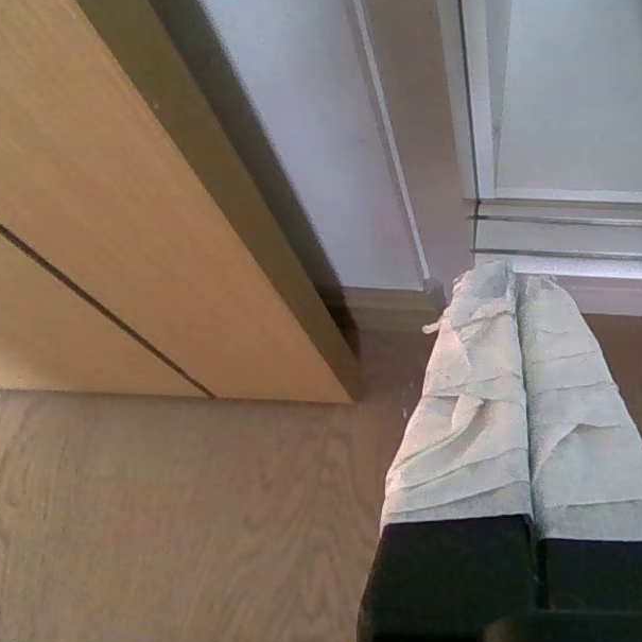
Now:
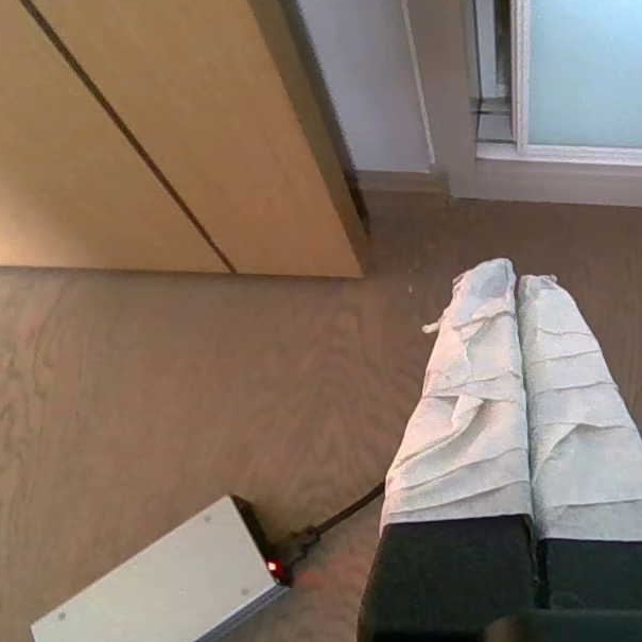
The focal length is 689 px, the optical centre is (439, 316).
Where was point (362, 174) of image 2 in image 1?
[349, 291]
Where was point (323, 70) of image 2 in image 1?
[303, 201]
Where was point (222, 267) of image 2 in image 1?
[197, 391]
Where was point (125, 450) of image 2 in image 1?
[95, 604]
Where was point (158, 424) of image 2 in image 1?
[131, 573]
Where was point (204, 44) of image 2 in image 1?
[160, 226]
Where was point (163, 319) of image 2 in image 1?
[137, 449]
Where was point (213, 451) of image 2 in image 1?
[192, 605]
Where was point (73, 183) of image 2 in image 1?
[28, 329]
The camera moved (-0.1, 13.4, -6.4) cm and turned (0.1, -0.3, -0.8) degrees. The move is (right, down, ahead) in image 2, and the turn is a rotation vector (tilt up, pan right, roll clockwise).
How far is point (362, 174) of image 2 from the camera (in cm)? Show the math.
Same point in image 1: (349, 291)
Lens distortion: small
With the camera's turn undone = (349, 291) rotated by (-0.1, 0.3, 0.8) degrees = (353, 291)
Shift in y = 291 − 174 = 117 px
Pixels from centre = 291 − 316 = -25 px
Depth = (focal length × move down − pixels from centre × move ahead) ÷ shift = (689 × 13.4 − (-25) × (-6.4)) ÷ 117 = (9232.6 − 160) ÷ 117 = 9072.6 ÷ 117 = 77.5 cm
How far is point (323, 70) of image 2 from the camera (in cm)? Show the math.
Same point in image 1: (303, 201)
Lens distortion: small
With the camera's turn undone = (303, 201) rotated by (-0.1, 0.3, 0.8) degrees = (308, 200)
Shift in y = 200 − 70 = 130 px
Pixels from centre = 200 − 316 = -116 px
Depth = (focal length × move down − pixels from centre × move ahead) ÷ shift = (689 × 13.4 − (-116) × (-6.4)) ÷ 130 = (9232.6 − 742.4) ÷ 130 = 8490.2 ÷ 130 = 65.3 cm
